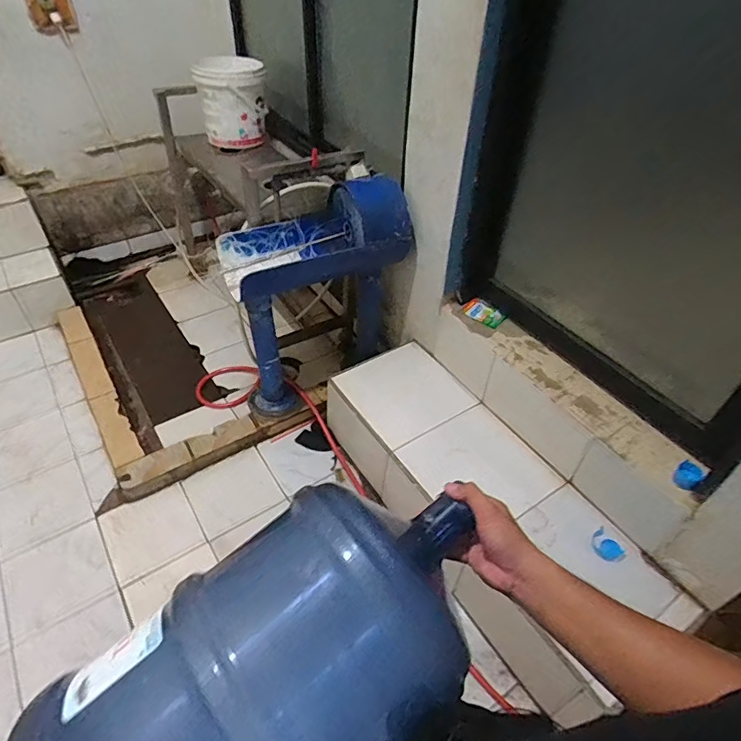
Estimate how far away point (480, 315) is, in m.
1.780
